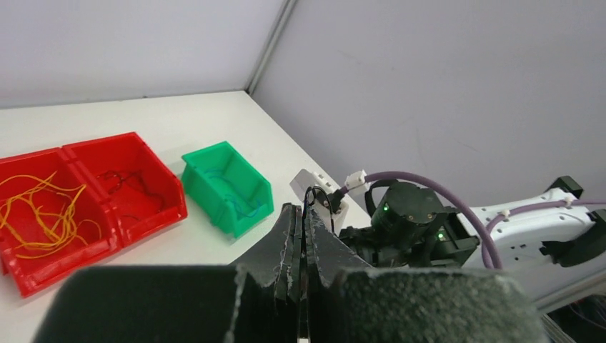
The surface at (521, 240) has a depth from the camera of 16 inches.
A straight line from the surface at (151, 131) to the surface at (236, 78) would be 15 inches long.
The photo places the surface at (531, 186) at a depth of 27 inches.
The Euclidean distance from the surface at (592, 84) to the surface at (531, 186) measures 9 inches.
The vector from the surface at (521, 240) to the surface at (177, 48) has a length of 31 inches.
